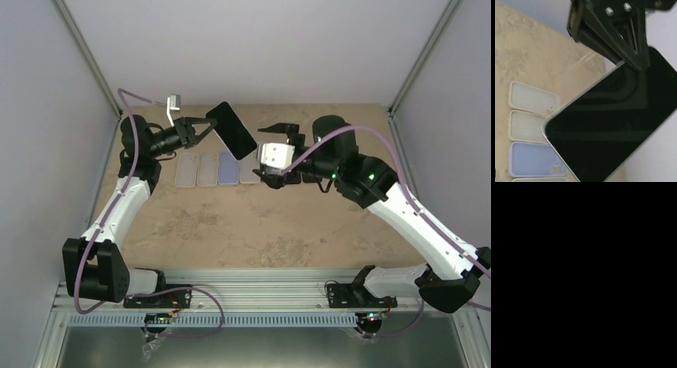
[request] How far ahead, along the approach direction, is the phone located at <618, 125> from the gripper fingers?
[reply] 85 mm
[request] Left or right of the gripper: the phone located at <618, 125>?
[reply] Right
